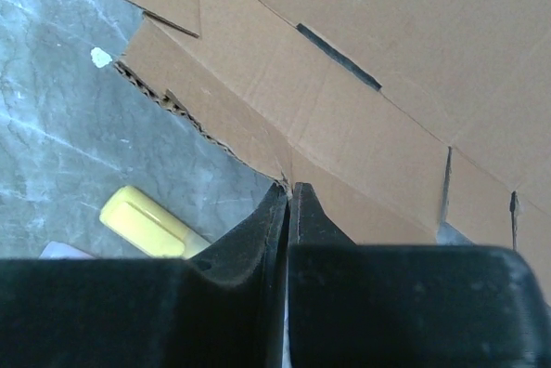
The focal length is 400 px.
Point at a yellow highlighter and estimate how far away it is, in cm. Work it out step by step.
Location: (134, 216)
Edges: (140, 248), (166, 211)
Apparent size = √((166 − 140)² + (248 − 211)²) = 45 px
Real size ≈ 2.2 cm
Distance from the camera = focal length × real size / apparent size = 400 × 2.2 / 45 = 19.6 cm
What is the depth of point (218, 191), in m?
0.227
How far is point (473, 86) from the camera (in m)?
0.231
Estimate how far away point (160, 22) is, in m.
0.162
